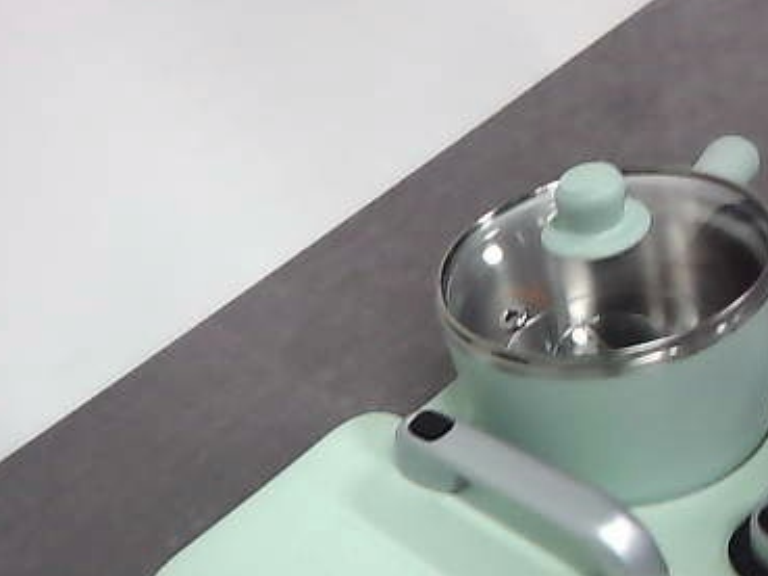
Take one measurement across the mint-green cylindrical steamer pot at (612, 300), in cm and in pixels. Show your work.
Real span ≈ 15.6 cm
Edge pixels: (582, 164), (663, 498)
Span in the image = √((663 - 582)² + (498 - 164)²) = 344 px
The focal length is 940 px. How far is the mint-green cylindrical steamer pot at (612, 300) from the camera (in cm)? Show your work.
Distance = focal length · real span / span in the image = 940 · 15.6 / 344 = 42.6 cm
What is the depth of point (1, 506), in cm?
69.5
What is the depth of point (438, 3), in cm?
85.4
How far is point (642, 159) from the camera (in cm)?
79.3
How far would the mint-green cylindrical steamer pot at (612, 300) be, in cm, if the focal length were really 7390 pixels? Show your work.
Distance = focal length · real span / span in the image = 7390 · 15.6 / 344 = 335.1 cm
